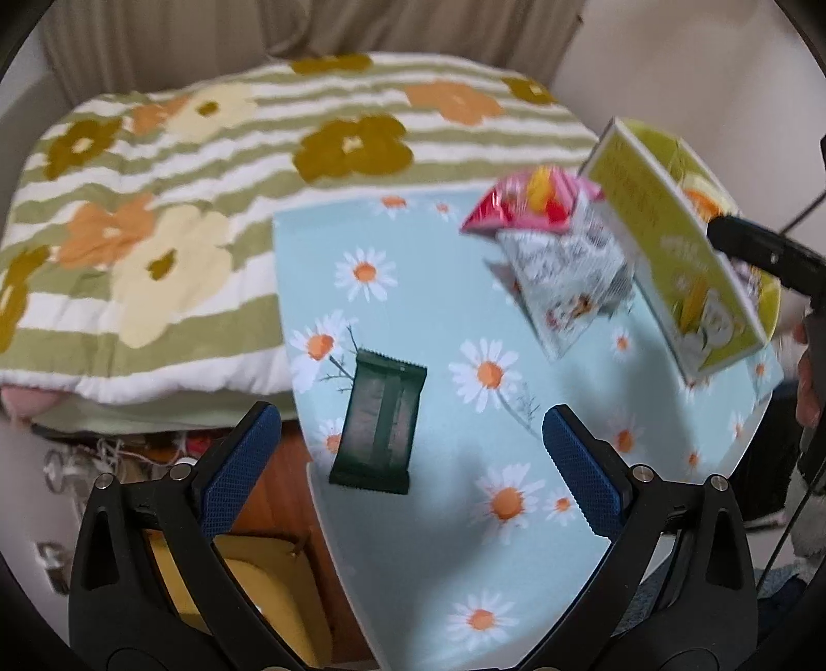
narrower than 2.6 in, the dark green wrapper located at column 380, row 421? Write 1 for yes and 0 for no.
1
Give me the range from the camera to the dark green wrapper located at column 380, row 421. I need it in inches. Leave out the unit.
8.2
